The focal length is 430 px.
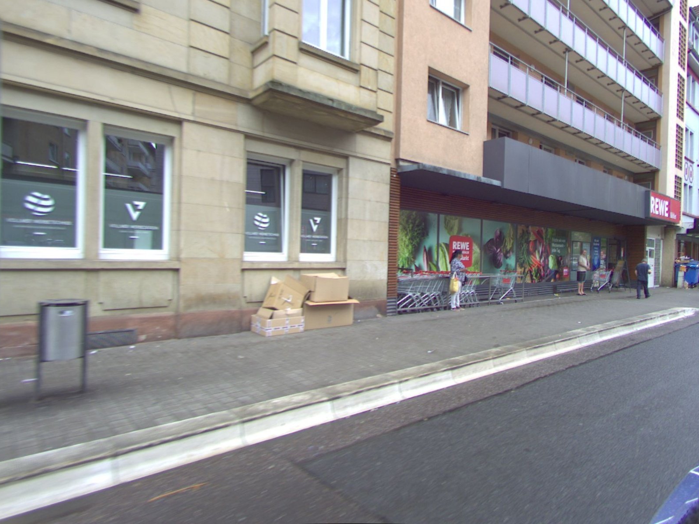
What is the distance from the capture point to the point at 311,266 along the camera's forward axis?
8.45 m

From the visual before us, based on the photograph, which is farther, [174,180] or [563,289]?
[563,289]

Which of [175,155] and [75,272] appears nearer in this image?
[75,272]

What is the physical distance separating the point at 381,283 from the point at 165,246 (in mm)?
4542

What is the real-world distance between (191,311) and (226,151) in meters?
2.60

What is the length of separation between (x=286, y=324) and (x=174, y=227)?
2.37 meters

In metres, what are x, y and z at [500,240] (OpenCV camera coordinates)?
(5.07, -0.69, 14.48)

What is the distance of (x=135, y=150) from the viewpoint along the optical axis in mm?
10961

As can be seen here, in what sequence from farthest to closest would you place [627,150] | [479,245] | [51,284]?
[627,150] → [479,245] → [51,284]

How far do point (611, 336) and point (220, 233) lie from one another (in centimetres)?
814

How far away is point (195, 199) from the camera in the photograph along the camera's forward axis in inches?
273

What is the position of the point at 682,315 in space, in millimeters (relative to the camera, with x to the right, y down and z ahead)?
(9761, 1506, 12591)

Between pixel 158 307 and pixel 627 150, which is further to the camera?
pixel 627 150

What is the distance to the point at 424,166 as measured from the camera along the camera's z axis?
30.5 feet

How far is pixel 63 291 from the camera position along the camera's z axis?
5.90m

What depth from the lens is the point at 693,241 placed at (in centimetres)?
2707

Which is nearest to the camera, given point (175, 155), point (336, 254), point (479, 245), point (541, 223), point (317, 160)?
point (175, 155)

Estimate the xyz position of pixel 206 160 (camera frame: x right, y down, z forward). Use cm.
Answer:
(-230, -158, 704)

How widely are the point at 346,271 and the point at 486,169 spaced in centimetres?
530

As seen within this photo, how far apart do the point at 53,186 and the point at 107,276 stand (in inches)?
54.4

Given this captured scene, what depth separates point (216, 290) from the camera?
7.21 meters

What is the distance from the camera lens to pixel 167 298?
6750 mm

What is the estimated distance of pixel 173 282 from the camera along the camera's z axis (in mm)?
6851
